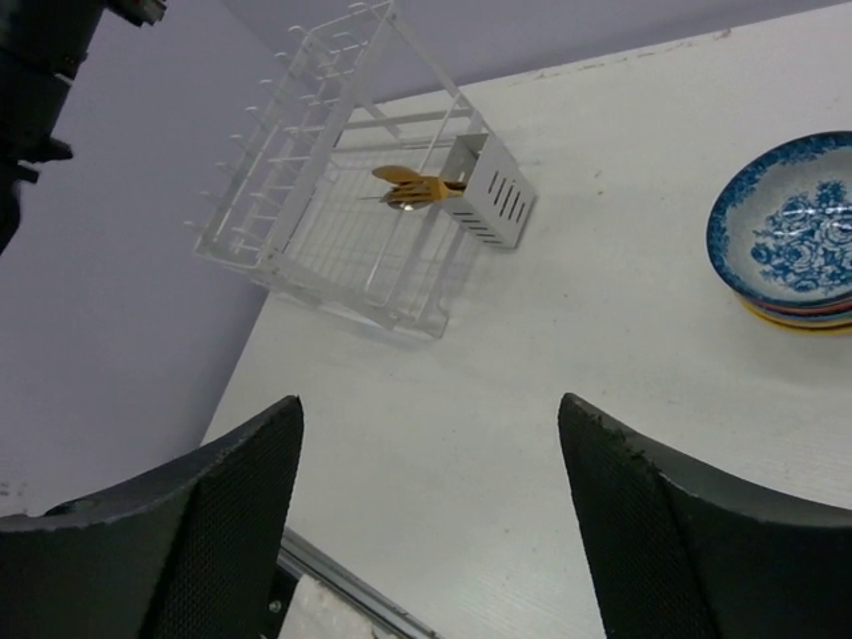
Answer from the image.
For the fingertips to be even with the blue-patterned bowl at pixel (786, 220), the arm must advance 8.4 inches.
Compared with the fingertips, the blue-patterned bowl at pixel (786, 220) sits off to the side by 9.9 inches right.
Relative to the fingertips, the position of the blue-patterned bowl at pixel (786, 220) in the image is higher.
